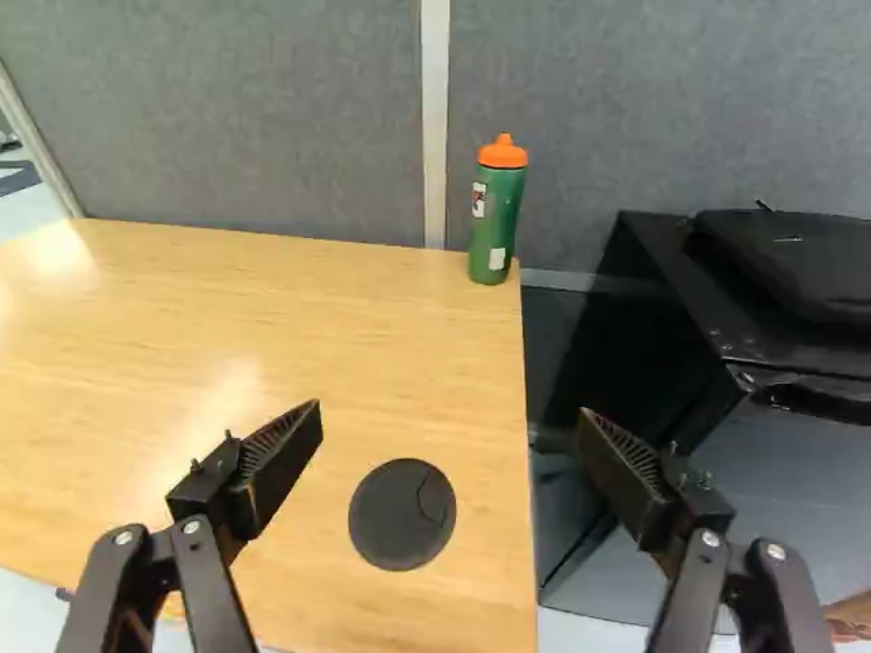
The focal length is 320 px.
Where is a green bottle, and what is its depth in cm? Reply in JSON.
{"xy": [497, 218], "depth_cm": 48.9}
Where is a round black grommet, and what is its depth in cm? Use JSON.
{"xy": [403, 514], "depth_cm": 28.0}
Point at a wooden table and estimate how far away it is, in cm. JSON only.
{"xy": [272, 320], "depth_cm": 47.6}
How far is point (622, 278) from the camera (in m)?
0.538
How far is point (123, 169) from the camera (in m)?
0.650
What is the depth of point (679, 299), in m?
0.369
